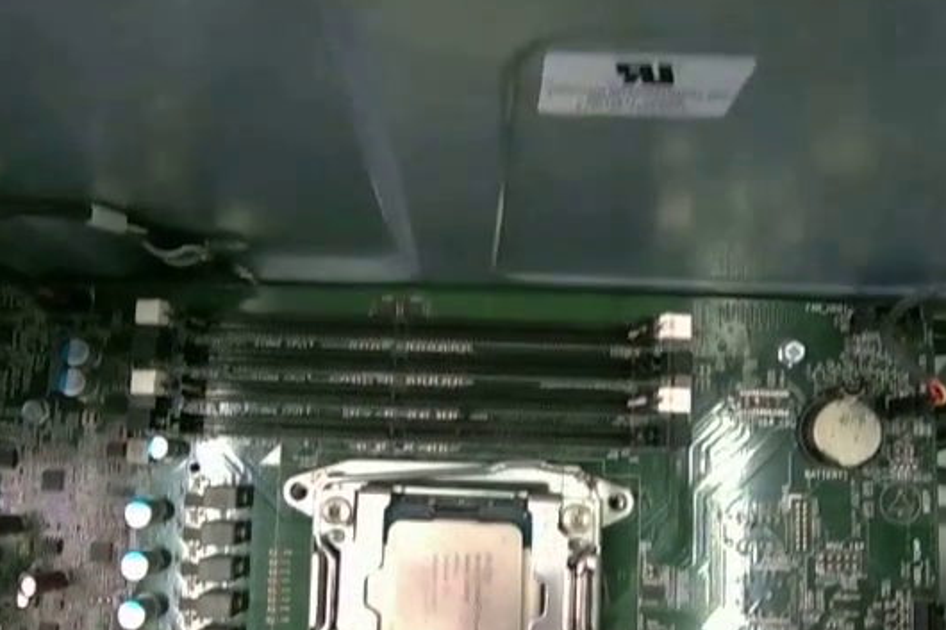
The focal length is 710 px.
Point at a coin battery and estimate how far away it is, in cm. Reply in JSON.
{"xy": [841, 432], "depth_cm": 20.5}
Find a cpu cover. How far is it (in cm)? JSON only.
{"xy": [329, 579], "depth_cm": 20.3}
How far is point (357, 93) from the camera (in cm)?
11.5
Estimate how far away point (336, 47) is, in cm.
10.3
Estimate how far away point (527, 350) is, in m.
0.211
